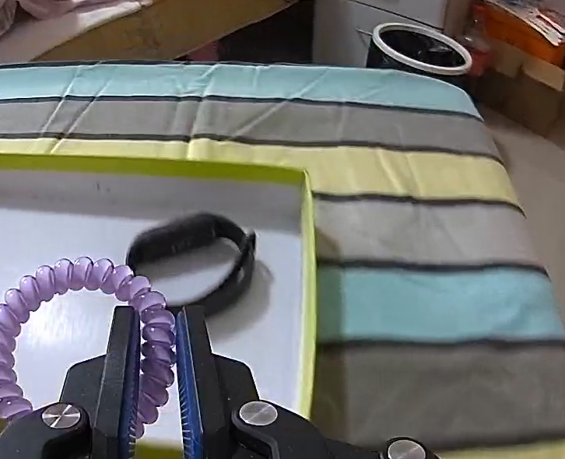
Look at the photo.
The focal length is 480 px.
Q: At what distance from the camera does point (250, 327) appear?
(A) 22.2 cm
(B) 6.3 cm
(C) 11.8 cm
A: (A) 22.2 cm
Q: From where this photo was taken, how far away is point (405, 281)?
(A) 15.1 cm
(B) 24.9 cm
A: (B) 24.9 cm
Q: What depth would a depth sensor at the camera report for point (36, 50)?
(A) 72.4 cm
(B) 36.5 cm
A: (A) 72.4 cm
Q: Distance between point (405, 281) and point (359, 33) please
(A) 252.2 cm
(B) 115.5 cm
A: (B) 115.5 cm
